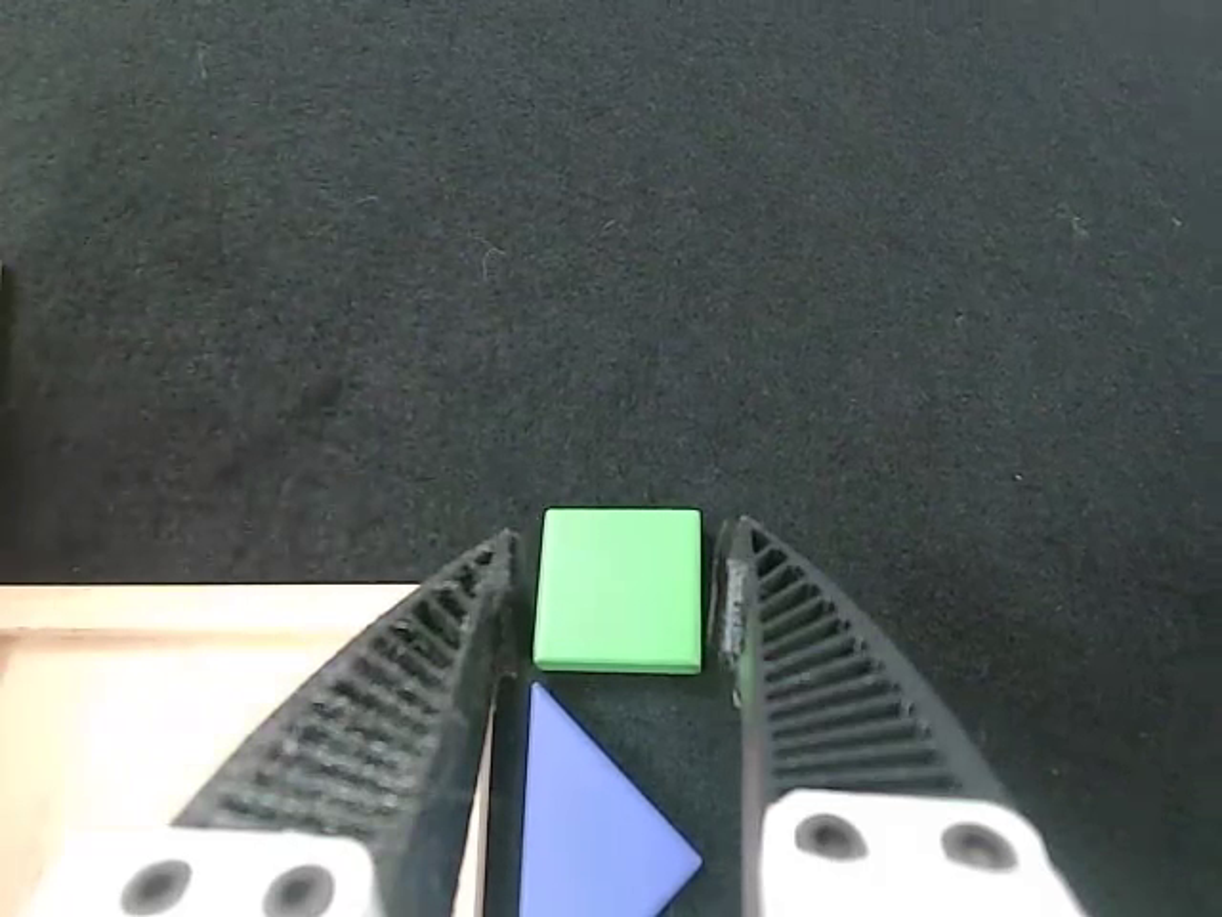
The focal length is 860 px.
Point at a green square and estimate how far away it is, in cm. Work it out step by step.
Location: (617, 589)
Opposite edges: (539, 590), (701, 590)
Size in pixels = 701 - 539 = 162 px
Physical size ≈ 3.5 cm
Depth = focal length · physical size / size in pixels = 860 · 3.5 / 162 = 18.6 cm
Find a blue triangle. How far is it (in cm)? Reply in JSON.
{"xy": [592, 820], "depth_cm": 17.1}
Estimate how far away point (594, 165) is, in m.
0.257
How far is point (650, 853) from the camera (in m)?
0.168
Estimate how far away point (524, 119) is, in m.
0.266
